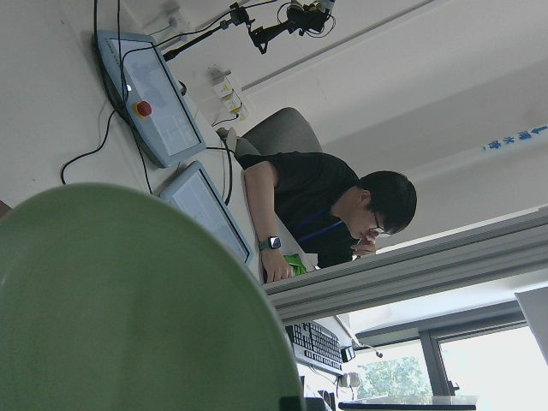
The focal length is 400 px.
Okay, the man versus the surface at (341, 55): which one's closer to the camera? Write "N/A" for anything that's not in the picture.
man

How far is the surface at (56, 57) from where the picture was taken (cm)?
70.0

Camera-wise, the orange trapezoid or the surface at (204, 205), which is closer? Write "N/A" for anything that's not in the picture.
N/A

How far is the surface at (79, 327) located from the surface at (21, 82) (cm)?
57.3

